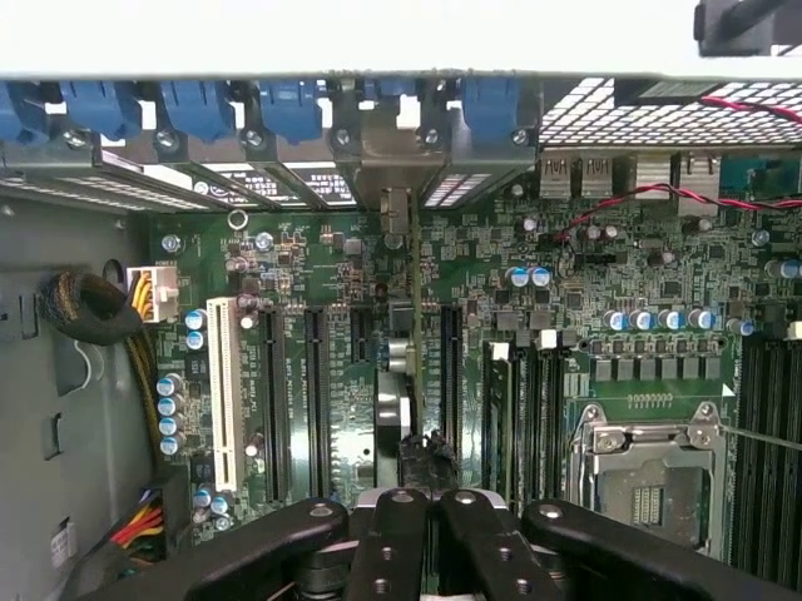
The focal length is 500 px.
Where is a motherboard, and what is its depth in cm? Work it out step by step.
Position in the image: (572, 362)
Edge pixels: (157, 351), (742, 370)
Size in the image = sqrt((742 - 157)**2 + (370 - 351)**2) = 585 px
True size ~ 27.4 cm
Depth = focal length * true size / size in the image = 500 * 27.4 / 585 = 23.4 cm
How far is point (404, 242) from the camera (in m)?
0.223
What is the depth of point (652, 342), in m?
0.230
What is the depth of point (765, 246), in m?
0.228
